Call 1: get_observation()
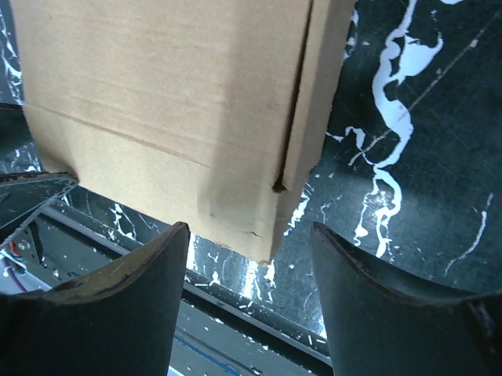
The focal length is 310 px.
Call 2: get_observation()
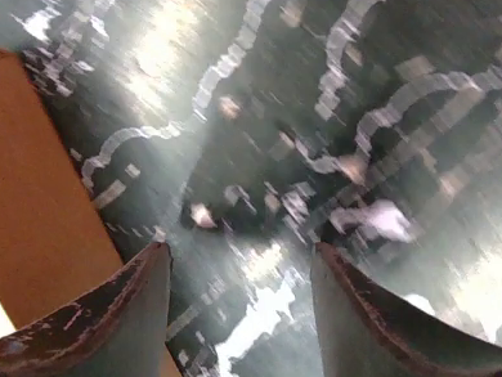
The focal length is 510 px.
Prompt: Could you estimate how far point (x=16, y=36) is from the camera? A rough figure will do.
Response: Approximately 0.15 metres

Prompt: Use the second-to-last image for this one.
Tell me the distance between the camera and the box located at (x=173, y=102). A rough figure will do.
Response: Approximately 0.14 metres

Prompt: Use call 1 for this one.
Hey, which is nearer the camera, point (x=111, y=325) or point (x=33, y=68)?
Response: Point (x=111, y=325)

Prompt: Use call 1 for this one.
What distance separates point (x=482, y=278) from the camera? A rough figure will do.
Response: Approximately 0.16 metres

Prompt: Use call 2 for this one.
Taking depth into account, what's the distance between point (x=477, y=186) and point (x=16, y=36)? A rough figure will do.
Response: Approximately 0.14 metres

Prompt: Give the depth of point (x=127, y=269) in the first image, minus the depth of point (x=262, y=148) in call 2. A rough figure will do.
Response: -0.06 metres

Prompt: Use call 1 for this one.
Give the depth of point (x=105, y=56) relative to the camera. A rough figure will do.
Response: Approximately 0.15 metres

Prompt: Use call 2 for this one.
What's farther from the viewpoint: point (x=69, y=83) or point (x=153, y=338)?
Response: Point (x=69, y=83)

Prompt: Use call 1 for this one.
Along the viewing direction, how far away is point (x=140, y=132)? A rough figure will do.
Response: Approximately 0.15 metres

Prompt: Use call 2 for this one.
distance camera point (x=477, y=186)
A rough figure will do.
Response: Approximately 0.14 metres

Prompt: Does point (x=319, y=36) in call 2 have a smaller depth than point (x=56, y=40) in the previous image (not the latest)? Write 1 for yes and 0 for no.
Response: 1

